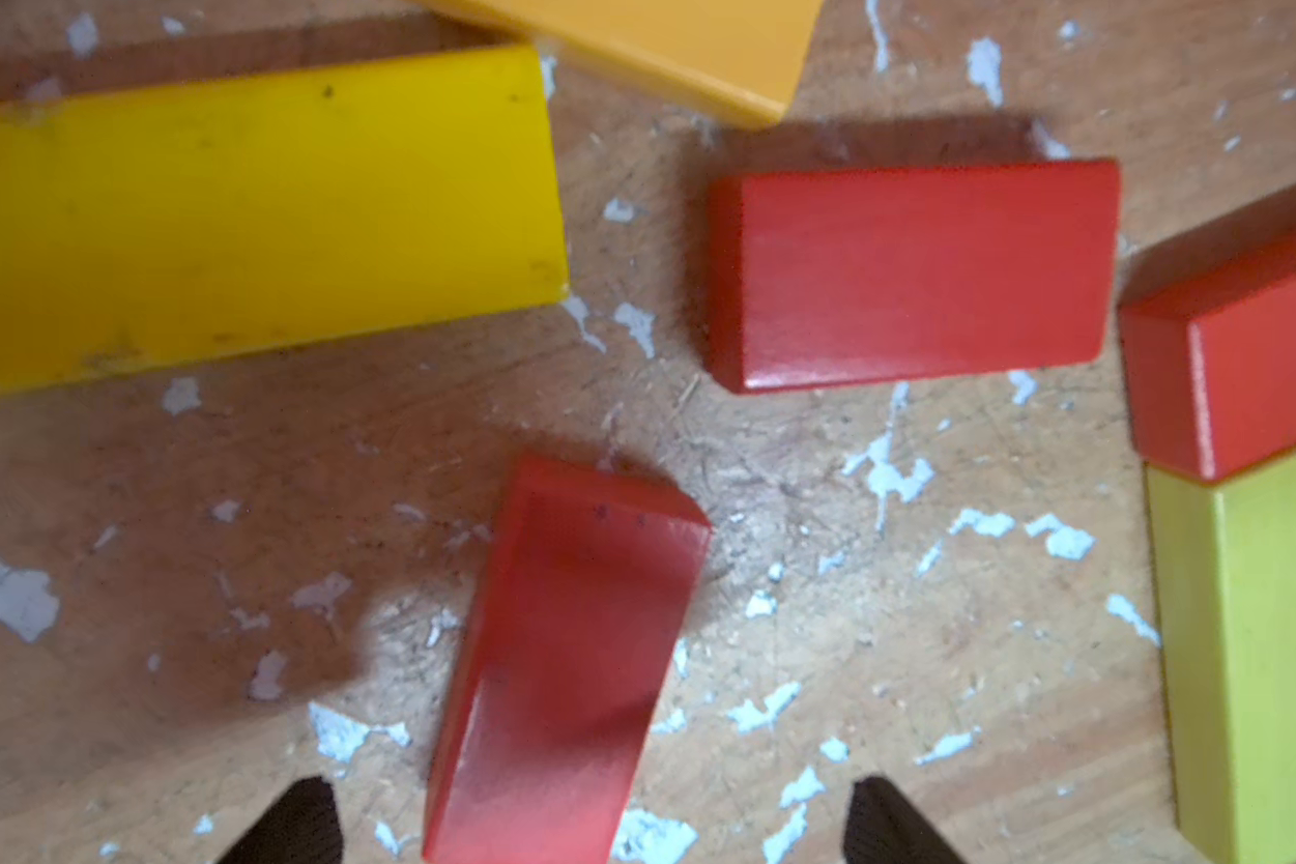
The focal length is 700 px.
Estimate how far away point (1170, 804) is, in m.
0.154
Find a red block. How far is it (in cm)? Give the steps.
Pixel: (601, 544)
Endpoints: (462, 650), (654, 704)
Span in the image = sqrt((654 - 462)^2 + (704 - 650)^2) = 199 px
Physical span ≈ 3.1 cm
Depth = focal length * physical span / span in the image = 700 * 3.1 / 199 = 10.9 cm
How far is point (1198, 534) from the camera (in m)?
0.126
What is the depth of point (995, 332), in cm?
10.4
